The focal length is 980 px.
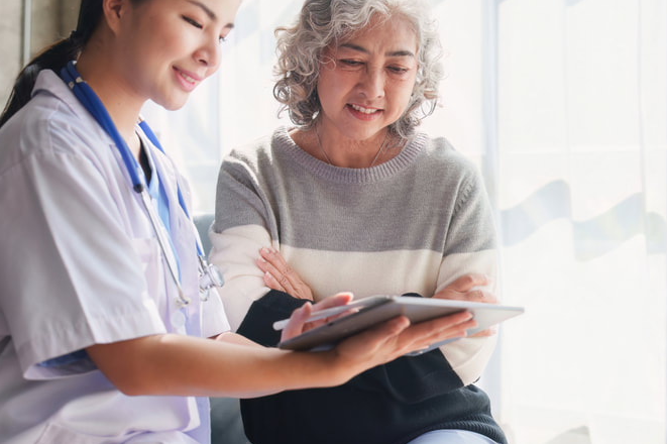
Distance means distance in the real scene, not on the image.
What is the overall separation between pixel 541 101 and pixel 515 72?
102 mm

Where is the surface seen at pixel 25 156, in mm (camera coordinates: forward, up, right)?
(1194, 79, -371)

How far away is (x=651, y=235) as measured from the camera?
211 cm

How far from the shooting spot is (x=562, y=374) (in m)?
2.28

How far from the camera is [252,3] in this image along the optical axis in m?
3.15

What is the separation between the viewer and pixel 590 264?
2.21 metres

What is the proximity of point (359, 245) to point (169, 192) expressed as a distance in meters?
0.45

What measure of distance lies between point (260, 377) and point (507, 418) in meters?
1.33

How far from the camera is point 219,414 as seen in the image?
2.08 m

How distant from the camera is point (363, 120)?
1822 mm

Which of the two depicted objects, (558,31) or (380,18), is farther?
(558,31)

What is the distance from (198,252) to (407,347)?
0.46 m

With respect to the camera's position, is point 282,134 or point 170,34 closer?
point 170,34

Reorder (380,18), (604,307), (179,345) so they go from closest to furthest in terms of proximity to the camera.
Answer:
(179,345), (380,18), (604,307)

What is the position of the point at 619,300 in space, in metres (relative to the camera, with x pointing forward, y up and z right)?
(2.16, -0.17, 0.64)

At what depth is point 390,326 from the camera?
1.12 m

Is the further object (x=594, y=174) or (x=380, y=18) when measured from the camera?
(x=594, y=174)

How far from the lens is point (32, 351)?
1117 millimetres

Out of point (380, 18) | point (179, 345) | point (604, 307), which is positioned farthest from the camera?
point (604, 307)

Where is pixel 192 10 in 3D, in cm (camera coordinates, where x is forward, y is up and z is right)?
(135, 29, -19)

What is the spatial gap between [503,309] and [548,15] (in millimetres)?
1296

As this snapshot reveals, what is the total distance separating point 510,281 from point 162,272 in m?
1.21

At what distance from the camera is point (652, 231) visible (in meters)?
2.11
